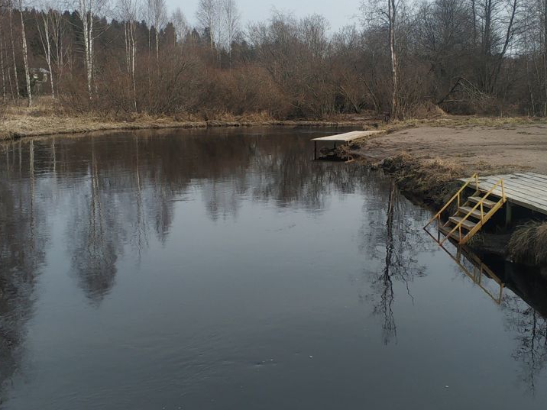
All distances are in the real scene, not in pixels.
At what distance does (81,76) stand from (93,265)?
3177 cm

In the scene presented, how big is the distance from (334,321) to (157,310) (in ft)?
7.21

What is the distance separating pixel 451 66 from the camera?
4267 cm

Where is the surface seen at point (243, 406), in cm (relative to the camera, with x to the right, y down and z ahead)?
(-26, 177, 500)

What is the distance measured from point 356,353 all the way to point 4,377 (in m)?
3.47

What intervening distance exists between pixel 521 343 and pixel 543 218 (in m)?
3.50

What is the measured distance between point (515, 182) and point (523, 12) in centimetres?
3315

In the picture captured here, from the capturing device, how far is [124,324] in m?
6.75

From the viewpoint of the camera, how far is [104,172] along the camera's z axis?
17919mm

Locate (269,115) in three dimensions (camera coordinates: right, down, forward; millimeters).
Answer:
(-308, -6975, 43556)

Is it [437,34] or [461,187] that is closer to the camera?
[461,187]

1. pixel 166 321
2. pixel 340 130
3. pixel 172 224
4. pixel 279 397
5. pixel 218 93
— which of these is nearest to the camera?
pixel 279 397

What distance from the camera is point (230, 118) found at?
41525 mm

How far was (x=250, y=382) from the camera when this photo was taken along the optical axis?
17.7 ft

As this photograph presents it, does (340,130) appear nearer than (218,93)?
Yes

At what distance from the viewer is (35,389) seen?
211 inches

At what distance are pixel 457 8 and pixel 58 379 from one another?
4669 centimetres

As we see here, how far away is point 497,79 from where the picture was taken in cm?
4141

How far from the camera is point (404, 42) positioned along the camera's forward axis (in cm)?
4113

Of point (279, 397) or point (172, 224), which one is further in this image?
point (172, 224)

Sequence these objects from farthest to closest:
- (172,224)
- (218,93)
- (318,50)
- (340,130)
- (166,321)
(318,50) > (218,93) > (340,130) > (172,224) > (166,321)

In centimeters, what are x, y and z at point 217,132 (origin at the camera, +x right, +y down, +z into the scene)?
(-348, -454, 3508)

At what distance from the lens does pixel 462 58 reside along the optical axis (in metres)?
42.4
